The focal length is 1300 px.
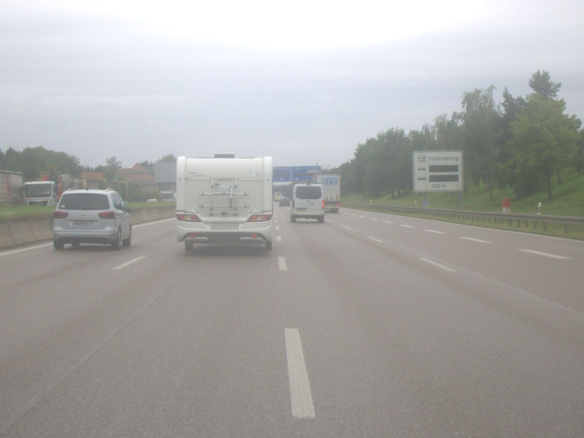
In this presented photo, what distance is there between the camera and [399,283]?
73.7 ft

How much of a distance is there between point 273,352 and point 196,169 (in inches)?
772

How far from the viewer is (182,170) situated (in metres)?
31.7

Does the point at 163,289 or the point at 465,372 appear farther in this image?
the point at 163,289

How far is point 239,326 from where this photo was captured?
49.3 ft

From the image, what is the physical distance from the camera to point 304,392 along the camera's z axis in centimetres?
1012

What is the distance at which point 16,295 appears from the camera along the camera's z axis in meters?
19.3

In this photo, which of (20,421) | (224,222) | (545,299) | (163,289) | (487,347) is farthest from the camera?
(224,222)

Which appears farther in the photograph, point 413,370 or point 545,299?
point 545,299

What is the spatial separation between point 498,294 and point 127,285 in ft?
20.1

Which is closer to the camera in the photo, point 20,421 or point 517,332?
point 20,421

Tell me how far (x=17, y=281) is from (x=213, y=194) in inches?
387

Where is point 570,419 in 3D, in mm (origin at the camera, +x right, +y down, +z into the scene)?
(1900, 1354, 8900)

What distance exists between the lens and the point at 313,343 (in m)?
13.7

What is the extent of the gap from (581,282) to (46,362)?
546 inches

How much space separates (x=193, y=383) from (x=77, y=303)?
7827 mm

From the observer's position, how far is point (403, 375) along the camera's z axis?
1106 centimetres

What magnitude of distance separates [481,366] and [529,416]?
7.68 ft

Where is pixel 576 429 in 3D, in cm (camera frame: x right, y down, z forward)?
(188, 138, 864)

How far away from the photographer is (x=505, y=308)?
18.0 metres

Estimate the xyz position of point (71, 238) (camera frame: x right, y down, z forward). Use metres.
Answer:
(-5.85, 0.51, 34.41)

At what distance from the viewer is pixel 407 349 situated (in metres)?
13.1

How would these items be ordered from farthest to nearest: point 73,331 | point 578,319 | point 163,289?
point 163,289 → point 578,319 → point 73,331
